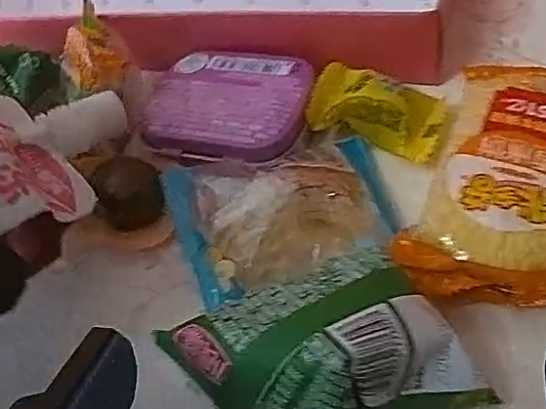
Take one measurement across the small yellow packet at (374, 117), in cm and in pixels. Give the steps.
Real span: about 2.1 cm
Edge pixels: (367, 141), (388, 78)
Span in pixels = sqrt((388 - 367)^2 + (141 - 78)^2) = 66 px
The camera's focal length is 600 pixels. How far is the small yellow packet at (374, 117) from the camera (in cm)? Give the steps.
Depth = focal length * real span / span in pixels = 600 * 2.1 / 66 = 19.1 cm
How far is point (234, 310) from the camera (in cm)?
13.1
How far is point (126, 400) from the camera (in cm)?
10.2
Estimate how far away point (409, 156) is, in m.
0.186
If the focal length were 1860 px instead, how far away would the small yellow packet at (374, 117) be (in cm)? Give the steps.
Depth = focal length * real span / span in pixels = 1860 * 2.1 / 66 = 59.2 cm
